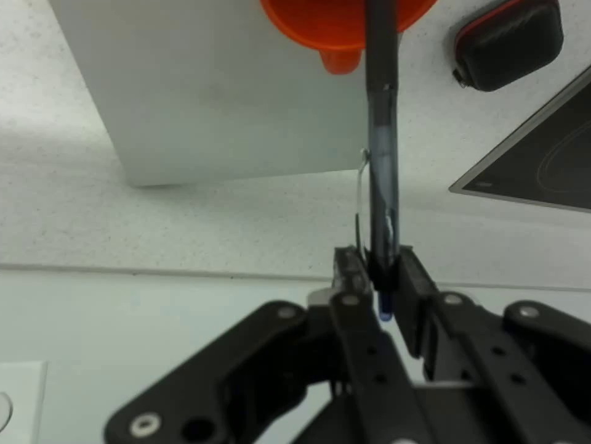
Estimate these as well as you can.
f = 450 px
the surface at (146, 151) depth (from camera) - 39.5 cm.
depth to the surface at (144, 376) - 37.9 cm.
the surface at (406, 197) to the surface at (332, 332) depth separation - 44.2 cm.
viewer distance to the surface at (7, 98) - 34.9 cm.
